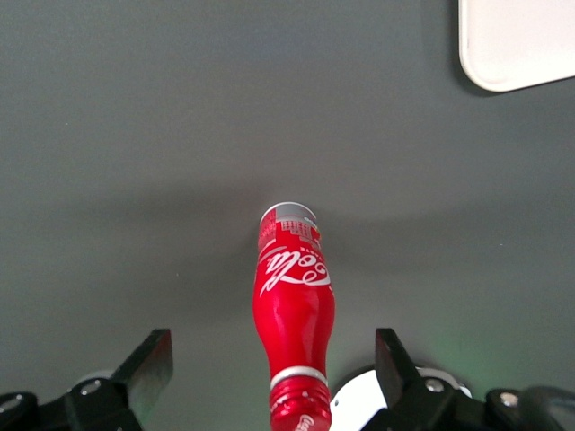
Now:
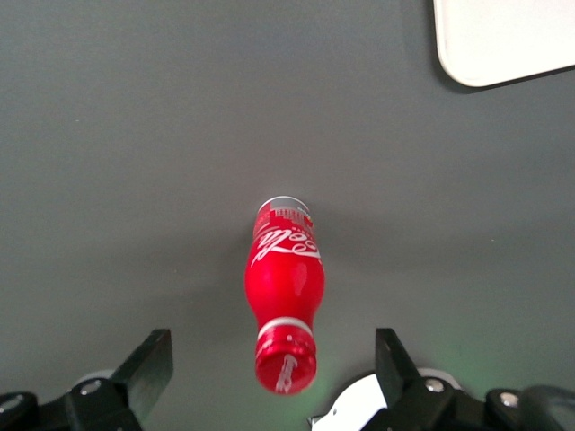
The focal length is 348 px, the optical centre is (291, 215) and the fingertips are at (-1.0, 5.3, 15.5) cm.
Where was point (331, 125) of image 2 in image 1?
[340, 129]
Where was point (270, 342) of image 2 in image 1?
[286, 398]
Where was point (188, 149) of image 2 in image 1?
[186, 154]
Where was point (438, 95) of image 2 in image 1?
[456, 98]
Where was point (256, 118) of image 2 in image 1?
[260, 122]
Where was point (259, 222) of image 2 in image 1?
[264, 234]
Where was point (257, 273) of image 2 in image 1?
[267, 306]
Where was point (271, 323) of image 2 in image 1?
[284, 372]
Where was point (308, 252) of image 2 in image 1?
[319, 281]
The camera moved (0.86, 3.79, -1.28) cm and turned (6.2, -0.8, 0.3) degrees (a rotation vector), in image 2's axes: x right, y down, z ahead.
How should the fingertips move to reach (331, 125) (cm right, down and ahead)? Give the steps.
In image 1: (340, 129)
Lens distortion: small
With the camera's turn undone = (340, 129) rotated by (-6.2, 0.8, -0.3) degrees = (344, 168)
Parallax in y = 168 - 125 = 43 px
Pixels from centre = 168 - 215 = -47 px
Depth = (focal length · move down - pixels from centre · move ahead) / parallax = (348 · 3.79 - (-47) · (-1.28)) / 43 = (1318.92 - 60.16) / 43 = 1258.76 / 43 = 29.3 cm
Right of the camera = (x - centre x) · depth / focal length = (331 - 291) · 29.3 / 348 = 3.4 cm
Down from the camera = (y - centre y) · depth / focal length = (125 - 215) · 29.3 / 348 = -7.6 cm
From the fingertips = (right, down, depth) - fingertips = (3.4, -7.6, 29.3) - (-1.0, 5.3, 15.5) = (4.4, -12.9, 13.8) cm
Is that point where the fingertips would close? no
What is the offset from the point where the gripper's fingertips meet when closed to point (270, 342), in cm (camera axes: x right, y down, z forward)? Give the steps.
In image 1: (286, 398)
Lens distortion: small
With the camera's turn undone = (286, 398) rotated by (-6.2, 0.8, -0.3) degrees = (292, 449)
Parallax in y = 449 - 342 = 107 px
Pixels from centre = 449 - 215 = 234 px
Depth = (focal length · move down - pixels from centre · move ahead) / parallax = (348 · 3.79 - 234 · (-1.28)) / 107 = (1318.92 - (-299.52)) / 107 = 1618.44 / 107 = 15.1 cm
Right of the camera = (x - centre x) · depth / focal length = (270 - 291) · 15.1 / 348 = -0.9 cm
Down from the camera = (y - centre y) · depth / focal length = (342 - 215) · 15.1 / 348 = 5.5 cm
From the fingertips = (right, down, depth) - fingertips = (-0.9, 5.5, 15.1) - (-1.0, 5.3, 15.5) = (0.1, 0.2, -0.4) cm
Is that point where the fingertips would close? yes
